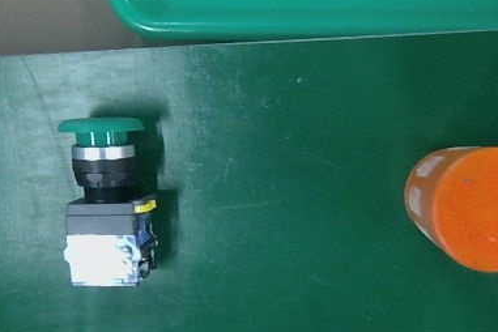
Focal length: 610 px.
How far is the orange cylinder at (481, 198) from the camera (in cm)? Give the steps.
True size ≈ 4.4 cm
Edges: (481, 147), (481, 271)
Apparent size = 271 − 147 = 124 px
Depth = focal length × true size ÷ apparent size = 610 × 4.4 ÷ 124 = 21.6 cm
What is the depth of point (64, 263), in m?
0.31
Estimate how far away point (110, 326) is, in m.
0.31
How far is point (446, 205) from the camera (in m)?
0.22
